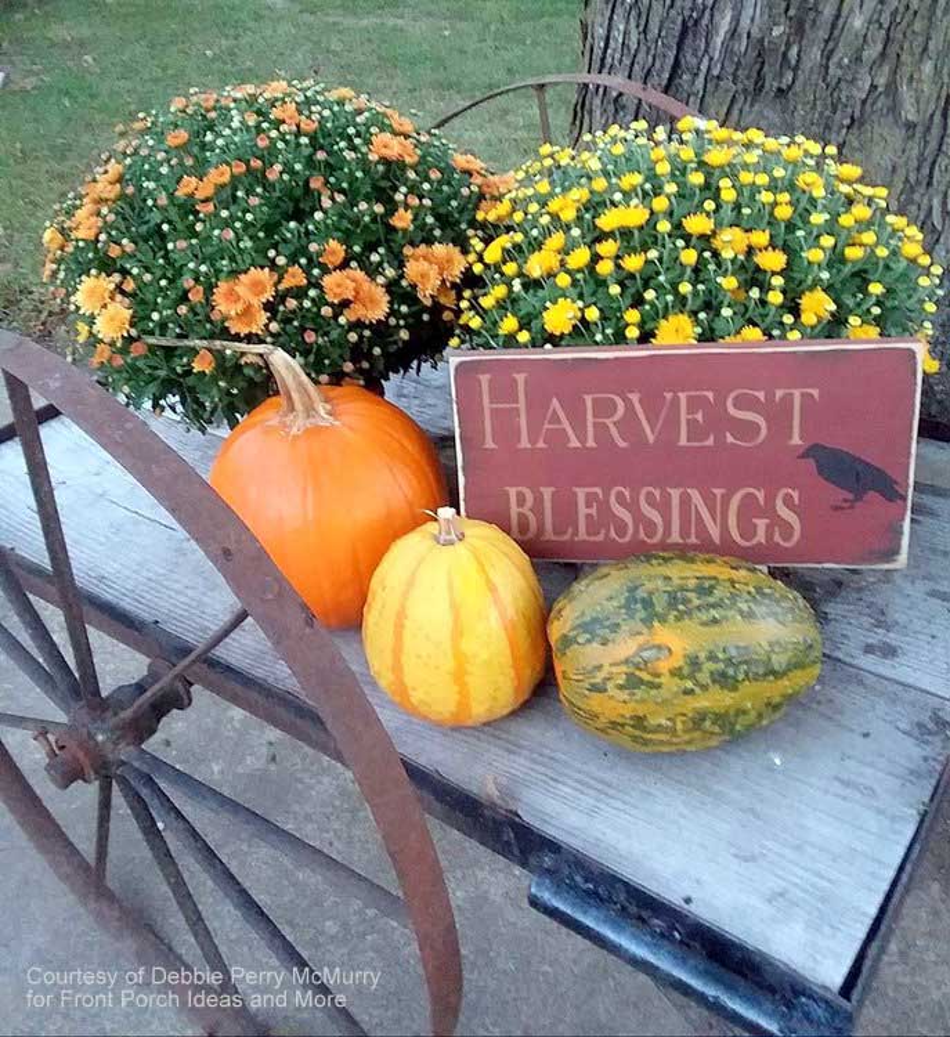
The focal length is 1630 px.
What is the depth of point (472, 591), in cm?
120.7
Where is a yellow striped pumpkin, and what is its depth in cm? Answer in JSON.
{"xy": [457, 621], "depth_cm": 120.2}
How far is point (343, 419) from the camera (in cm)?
136.4
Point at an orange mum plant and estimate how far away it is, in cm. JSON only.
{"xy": [263, 244], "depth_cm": 141.7}
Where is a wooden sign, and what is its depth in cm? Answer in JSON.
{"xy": [692, 448], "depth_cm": 126.6}
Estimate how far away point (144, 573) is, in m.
1.466
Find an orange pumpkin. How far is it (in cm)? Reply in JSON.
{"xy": [327, 486], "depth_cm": 132.7}
